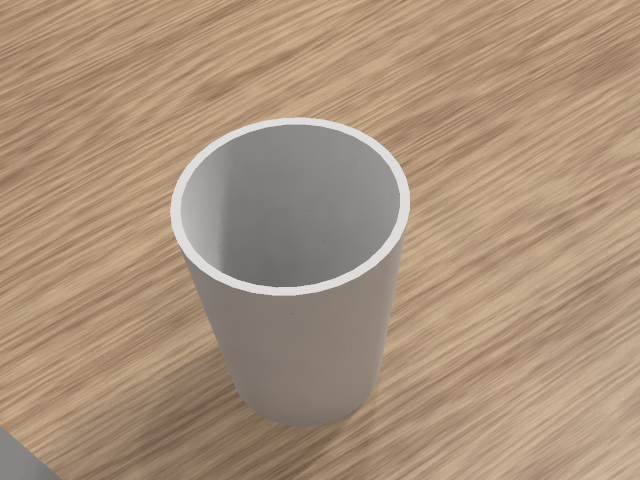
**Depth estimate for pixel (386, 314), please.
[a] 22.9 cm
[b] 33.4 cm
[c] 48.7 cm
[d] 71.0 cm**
[c] 48.7 cm

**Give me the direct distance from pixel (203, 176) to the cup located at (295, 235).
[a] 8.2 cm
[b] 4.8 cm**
[b] 4.8 cm

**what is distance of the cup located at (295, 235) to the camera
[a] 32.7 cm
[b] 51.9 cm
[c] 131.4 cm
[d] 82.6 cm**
[b] 51.9 cm

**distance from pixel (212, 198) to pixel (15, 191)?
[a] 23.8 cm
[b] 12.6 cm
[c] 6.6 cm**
[b] 12.6 cm

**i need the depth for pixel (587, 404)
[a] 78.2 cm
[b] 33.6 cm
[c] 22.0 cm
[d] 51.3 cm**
[d] 51.3 cm

